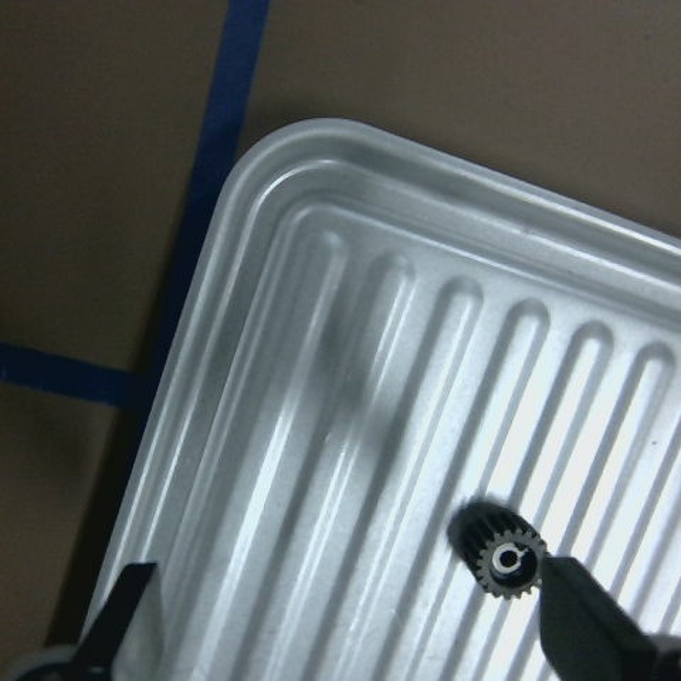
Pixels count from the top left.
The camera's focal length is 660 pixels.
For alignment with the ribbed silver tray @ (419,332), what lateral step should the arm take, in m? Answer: Looks like 0.021 meters right.
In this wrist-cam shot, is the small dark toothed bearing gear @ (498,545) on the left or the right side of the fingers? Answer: Should be right.
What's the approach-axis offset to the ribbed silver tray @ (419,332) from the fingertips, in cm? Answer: 2.4 centimeters in the pointing direction.
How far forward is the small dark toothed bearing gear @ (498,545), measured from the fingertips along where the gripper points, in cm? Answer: Looks like 1.8 centimeters.
